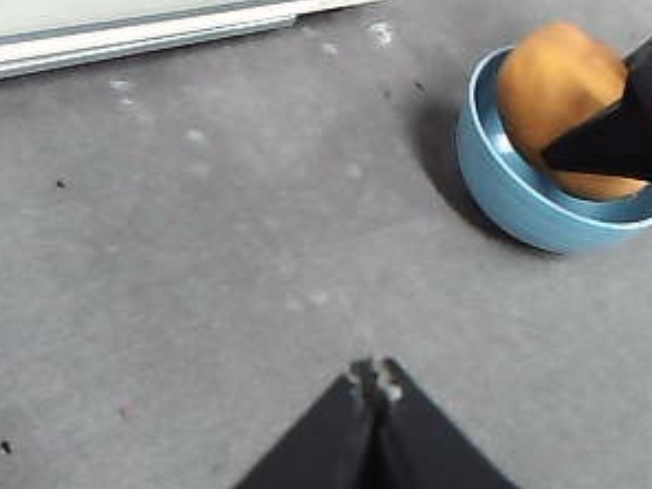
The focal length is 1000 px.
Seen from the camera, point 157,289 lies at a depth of 43 centimeters.
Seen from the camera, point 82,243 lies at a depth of 43 centimeters.
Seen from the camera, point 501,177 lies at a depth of 47 centimeters.
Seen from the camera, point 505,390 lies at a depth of 46 centimeters.
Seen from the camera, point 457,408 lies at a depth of 45 centimeters.
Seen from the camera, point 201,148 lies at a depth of 48 centimeters.
